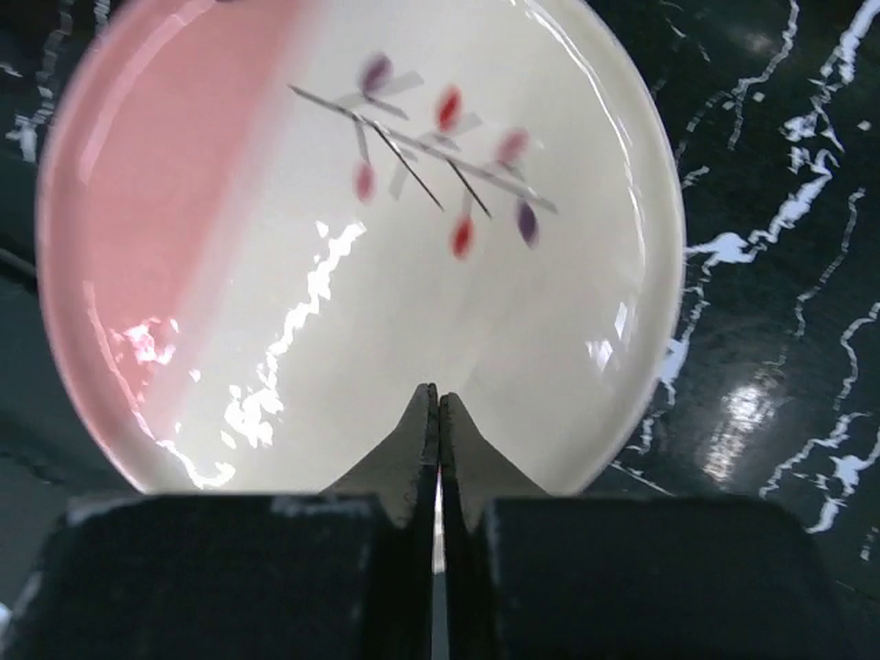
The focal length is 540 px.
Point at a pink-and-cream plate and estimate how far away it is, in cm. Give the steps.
Location: (316, 209)
Edge pixels: (39, 246), (681, 246)
Size in the image = 681 - 39 = 642 px
Real size ≈ 20.7 cm
Distance from the camera = focal length · real size / size in the image = 540 · 20.7 / 642 = 17.4 cm
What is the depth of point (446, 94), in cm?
16.5
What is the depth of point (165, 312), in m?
0.182
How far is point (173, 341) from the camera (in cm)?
18.3
